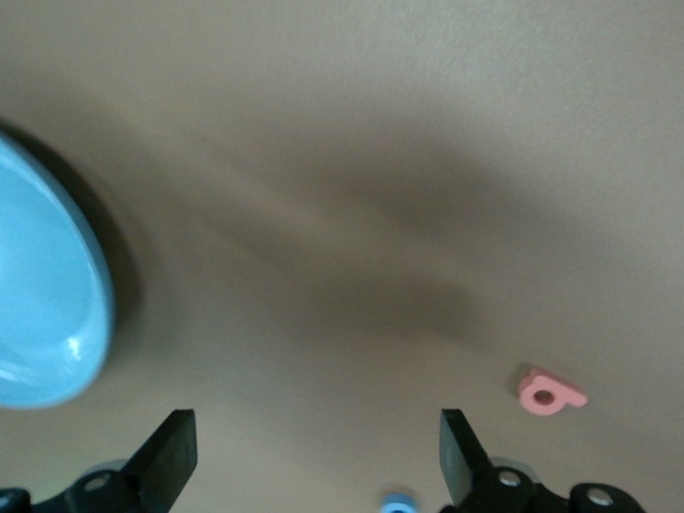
What is the full left/right, up/down, forward/back move of the jaws toward the blue plate at (56, 282)?
A: right: 0.173 meters / up: 0.040 meters / forward: 0.099 meters
B: right: 0.173 meters / down: 0.040 meters / forward: 0.099 meters
C: left: 0.173 meters / down: 0.040 meters / forward: 0.099 meters
D: left: 0.173 meters / up: 0.040 meters / forward: 0.099 meters
D: left: 0.173 meters / up: 0.040 meters / forward: 0.099 meters

